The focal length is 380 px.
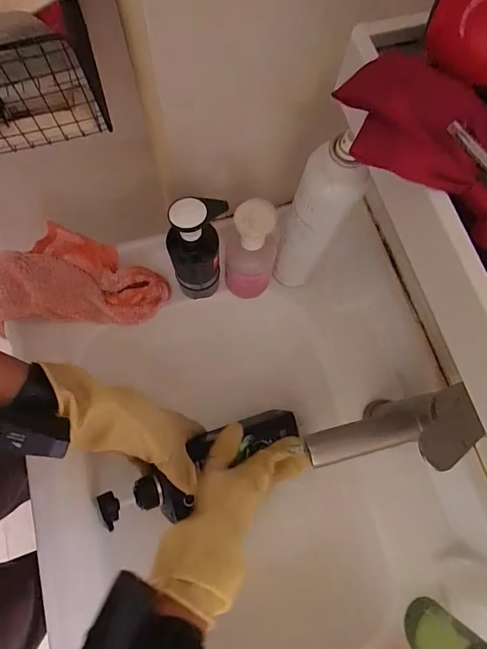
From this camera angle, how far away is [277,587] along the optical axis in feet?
1.727

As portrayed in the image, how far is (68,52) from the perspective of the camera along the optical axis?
232 millimetres

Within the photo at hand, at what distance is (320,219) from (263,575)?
0.496 meters

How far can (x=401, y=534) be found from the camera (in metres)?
0.503

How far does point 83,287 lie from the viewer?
1.497 ft

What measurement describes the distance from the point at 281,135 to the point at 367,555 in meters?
0.537

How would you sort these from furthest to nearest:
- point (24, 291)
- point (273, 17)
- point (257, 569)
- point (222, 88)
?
1. point (257, 569)
2. point (24, 291)
3. point (222, 88)
4. point (273, 17)

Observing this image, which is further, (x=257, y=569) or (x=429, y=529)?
(x=257, y=569)

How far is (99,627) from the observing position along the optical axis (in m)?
0.283

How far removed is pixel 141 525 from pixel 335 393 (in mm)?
283

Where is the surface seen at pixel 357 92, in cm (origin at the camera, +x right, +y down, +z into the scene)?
(5.8, -11.8, 19.4)

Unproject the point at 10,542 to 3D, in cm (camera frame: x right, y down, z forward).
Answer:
(-52.7, 49.1, 86.1)

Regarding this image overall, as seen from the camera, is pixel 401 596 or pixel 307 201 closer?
pixel 307 201

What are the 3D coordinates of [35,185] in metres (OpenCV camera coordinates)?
(-0.266, -0.178, 0.489)

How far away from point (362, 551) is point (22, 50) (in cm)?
62.1

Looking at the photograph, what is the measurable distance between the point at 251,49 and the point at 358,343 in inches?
13.36

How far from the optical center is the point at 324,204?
0.343 meters

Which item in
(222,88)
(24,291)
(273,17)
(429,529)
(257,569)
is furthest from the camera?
(257,569)

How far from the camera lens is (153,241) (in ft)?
1.582

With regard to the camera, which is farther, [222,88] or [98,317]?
[98,317]

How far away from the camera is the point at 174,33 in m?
0.309

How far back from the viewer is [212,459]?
41.9 cm

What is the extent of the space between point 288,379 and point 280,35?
1.269 ft
